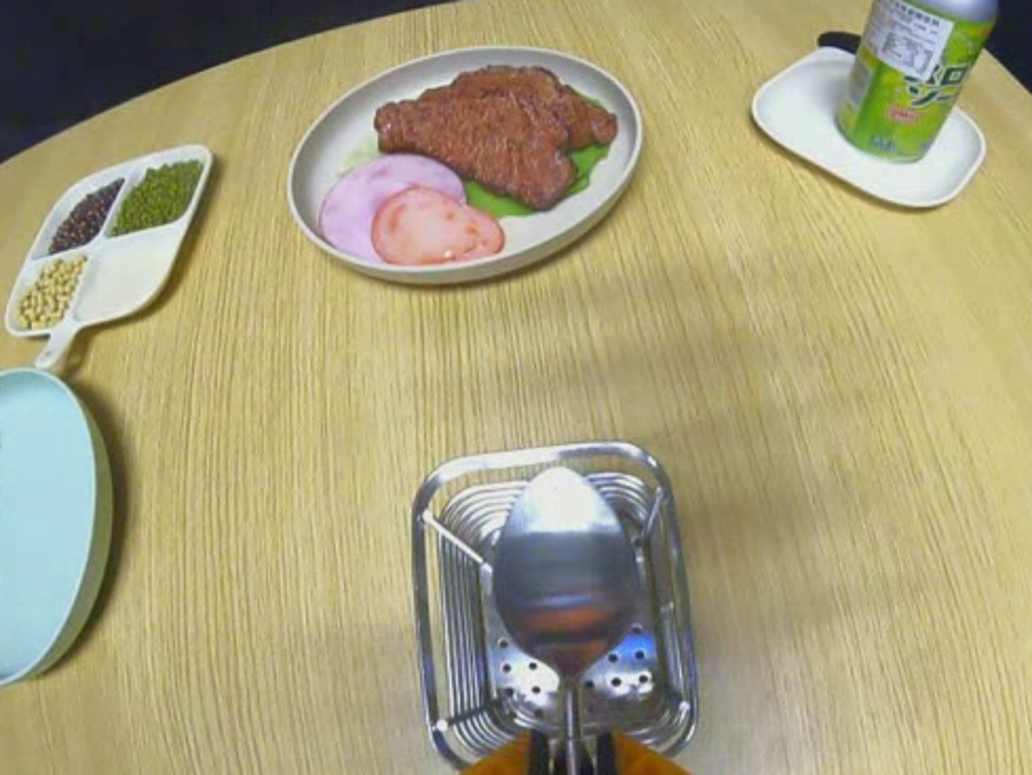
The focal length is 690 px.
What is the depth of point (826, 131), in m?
0.35
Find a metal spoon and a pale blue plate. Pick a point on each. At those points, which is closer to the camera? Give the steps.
Metal spoon: at (562, 556), depth ≈ 16.0 cm
Pale blue plate: at (36, 545), depth ≈ 30.4 cm
Comparison: 16.0 < 30.4
Closer to the camera: metal spoon
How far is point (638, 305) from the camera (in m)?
0.32
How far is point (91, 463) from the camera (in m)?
0.29
